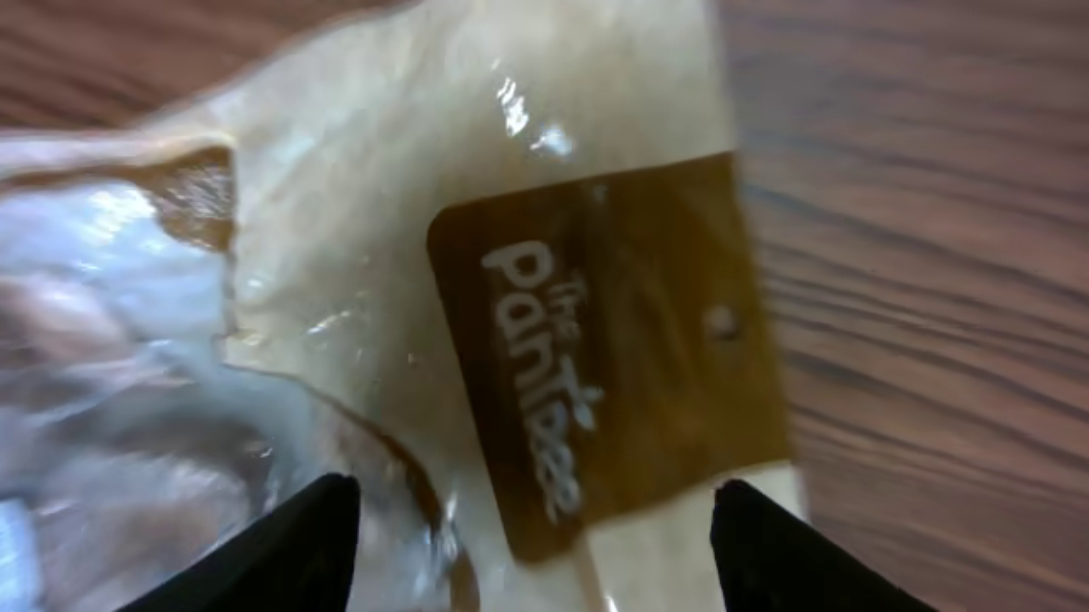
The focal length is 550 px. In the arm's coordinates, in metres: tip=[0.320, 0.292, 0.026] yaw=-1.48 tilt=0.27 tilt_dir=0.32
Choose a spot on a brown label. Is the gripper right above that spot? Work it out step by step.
Brown label: pixel (594, 340)
Spot straight below the gripper: (547, 440)
Offset right in the picture ≈ 0.010 m
Offset up in the picture ≈ 0.022 m
Picture right, in the arm's axes = (cos(yaw), sin(yaw)) = (cos(-1.48), sin(-1.48)) = (0.091, -0.996)
Picture up, in the arm's axes = (-sin(yaw), cos(yaw)) = (0.996, 0.091)
Move = offset right · picture right + offset up · picture up = 0.010 · (0.091, -0.996) + 0.022 · (0.996, 0.091) = (0.023, -0.008) m
Goal = tip + move = (0.320, 0.292) + (0.023, -0.008) = (0.343, 0.284) m
Length of the move = √(0.023² + (-0.008)²) = 0.024 m
Lined up (within 0.02 m)? 0.024 ≥ 0.02, so no
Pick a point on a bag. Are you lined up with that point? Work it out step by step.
Bag: pixel (562, 221)
Spot straight below the gripper: (547, 440)
Offset right in the picture ≈ 0.002 m
Offset up in the picture ≈ 0.048 m
Picture right, in the arm's axes = (cos(yaw), sin(yaw)) = (cos(-1.48), sin(-1.48)) = (0.091, -0.996)
Picture up, in the arm's axes = (-sin(yaw), cos(yaw)) = (0.996, 0.091)
Move = offset right · picture right + offset up · picture up = 0.002 · (0.091, -0.996) + 0.048 · (0.996, 0.091) = (0.048, 0.002) m
Goal = tip + move = (0.320, 0.292) + (0.048, 0.002) = (0.368, 0.294) m
Length of the move = √(0.048² + 0.002²) = 0.048 m
Lined up (within 0.02 m)? 0.048 ≥ 0.02, so no
